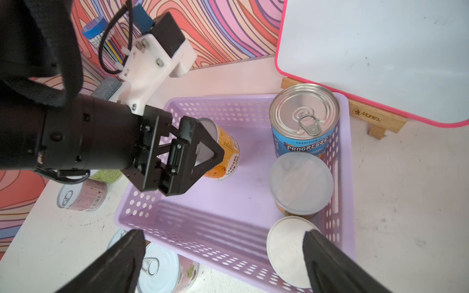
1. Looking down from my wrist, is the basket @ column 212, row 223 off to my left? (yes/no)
yes
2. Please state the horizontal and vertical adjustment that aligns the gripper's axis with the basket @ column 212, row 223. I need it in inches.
1.1 inches to the left, 6.7 inches down
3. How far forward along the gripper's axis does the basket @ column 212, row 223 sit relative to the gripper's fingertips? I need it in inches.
approx. 5.9 inches
